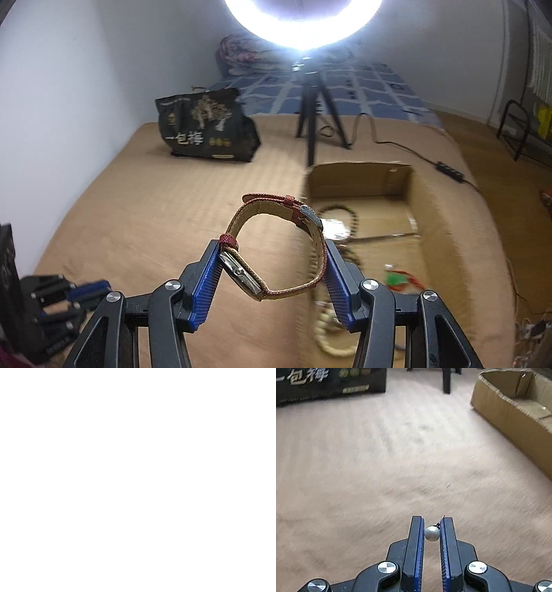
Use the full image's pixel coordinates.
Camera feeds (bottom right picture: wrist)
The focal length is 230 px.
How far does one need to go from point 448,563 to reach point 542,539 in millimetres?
175

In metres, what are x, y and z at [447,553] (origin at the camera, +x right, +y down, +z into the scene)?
(0.013, 0.030, 0.087)

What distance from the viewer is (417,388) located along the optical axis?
40.6 cm

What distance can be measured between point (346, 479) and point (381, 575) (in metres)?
0.186

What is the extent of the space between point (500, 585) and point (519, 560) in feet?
0.494

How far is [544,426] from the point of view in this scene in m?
0.232

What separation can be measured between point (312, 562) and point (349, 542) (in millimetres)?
41

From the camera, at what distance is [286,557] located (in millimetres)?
178

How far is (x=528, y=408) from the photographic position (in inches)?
14.61

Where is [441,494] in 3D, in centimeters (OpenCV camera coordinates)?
(2.9, 1.6, 23.8)

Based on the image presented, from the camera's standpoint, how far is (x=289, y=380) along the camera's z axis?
32.2 cm

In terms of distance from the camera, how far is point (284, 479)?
0.777ft

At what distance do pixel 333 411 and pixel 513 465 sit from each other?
0.923 feet

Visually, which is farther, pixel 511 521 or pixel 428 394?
pixel 428 394

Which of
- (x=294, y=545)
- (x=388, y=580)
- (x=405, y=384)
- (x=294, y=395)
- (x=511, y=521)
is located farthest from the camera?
(x=405, y=384)

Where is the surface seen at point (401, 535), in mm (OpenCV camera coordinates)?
(-12, 51, 205)

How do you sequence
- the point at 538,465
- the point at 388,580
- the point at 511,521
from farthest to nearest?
the point at 538,465 → the point at 511,521 → the point at 388,580

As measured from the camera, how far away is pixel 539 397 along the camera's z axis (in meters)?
0.380

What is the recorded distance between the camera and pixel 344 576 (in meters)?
0.175

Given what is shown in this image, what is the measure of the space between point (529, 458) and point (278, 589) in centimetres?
33.5

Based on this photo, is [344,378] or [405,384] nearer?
[344,378]

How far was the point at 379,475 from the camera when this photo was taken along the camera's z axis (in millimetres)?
251

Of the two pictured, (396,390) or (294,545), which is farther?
(396,390)
